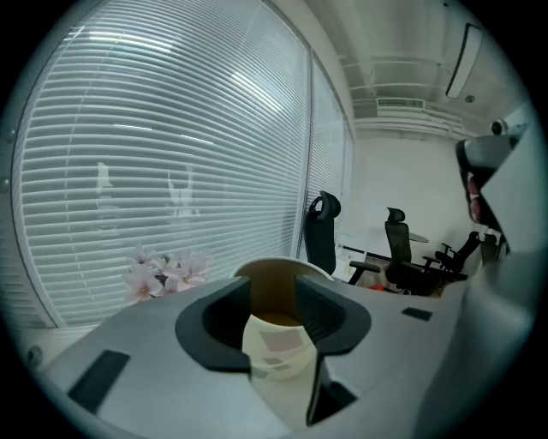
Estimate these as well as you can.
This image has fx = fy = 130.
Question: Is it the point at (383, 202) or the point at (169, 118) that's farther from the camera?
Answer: the point at (383, 202)

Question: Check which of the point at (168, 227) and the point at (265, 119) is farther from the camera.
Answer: the point at (265, 119)

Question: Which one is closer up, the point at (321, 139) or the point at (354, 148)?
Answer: the point at (321, 139)

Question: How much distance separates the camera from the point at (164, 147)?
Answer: 0.227 m

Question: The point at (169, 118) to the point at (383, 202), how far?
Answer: 3.272 m

